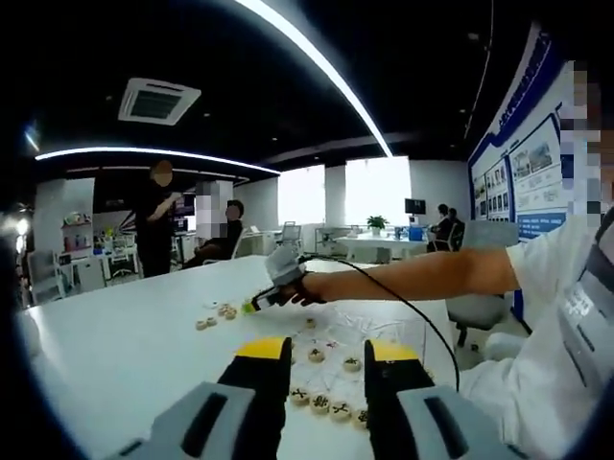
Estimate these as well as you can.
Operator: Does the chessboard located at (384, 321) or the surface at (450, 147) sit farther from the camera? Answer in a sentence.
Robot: Of the two, the chessboard located at (384, 321) and the surface at (450, 147), the farther is the surface at (450, 147).
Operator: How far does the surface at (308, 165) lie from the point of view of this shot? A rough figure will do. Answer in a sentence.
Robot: From where the picture was taken, the surface at (308, 165) is about 5.5 metres away.
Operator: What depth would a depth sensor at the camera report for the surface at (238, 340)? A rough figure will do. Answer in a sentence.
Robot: In this image, the depth of the surface at (238, 340) is roughly 0.3 metres.
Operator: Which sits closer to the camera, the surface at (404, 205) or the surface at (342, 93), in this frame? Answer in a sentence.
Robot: When the surface at (404, 205) and the surface at (342, 93) are compared by distance to the camera, the closer is the surface at (342, 93).
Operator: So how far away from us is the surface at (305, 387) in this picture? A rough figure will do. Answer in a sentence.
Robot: The estimated depth of the surface at (305, 387) from the camera is 0.2 metres.
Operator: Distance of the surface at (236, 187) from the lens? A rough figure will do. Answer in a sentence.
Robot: The distance between the lens and the surface at (236, 187) is 6.6 metres.
